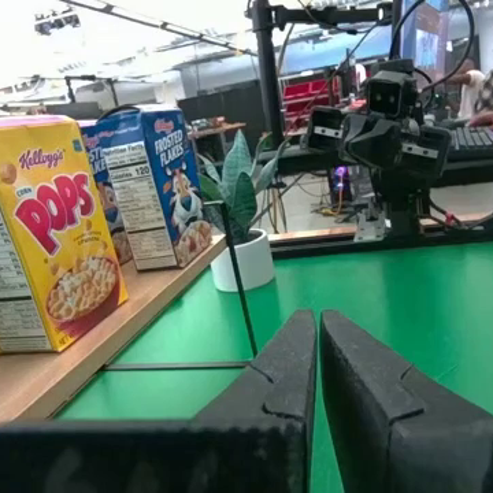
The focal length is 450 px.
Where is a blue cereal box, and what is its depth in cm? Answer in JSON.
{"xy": [145, 145], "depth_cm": 31.8}
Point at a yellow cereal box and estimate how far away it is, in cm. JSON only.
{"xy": [8, 163], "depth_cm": 21.9}
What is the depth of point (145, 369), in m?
0.506
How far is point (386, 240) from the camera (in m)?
0.751
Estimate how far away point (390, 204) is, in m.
0.740
